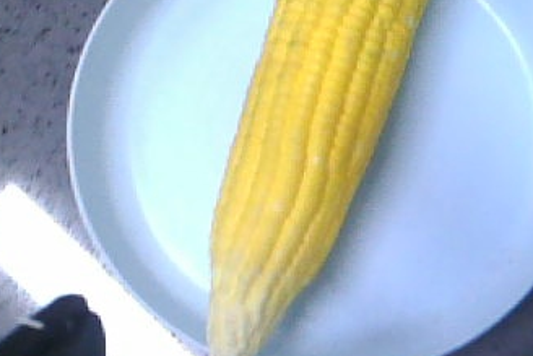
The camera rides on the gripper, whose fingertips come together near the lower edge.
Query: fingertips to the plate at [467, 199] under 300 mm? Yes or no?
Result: Yes.
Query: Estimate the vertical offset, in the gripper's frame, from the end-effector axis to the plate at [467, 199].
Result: 57 mm down.
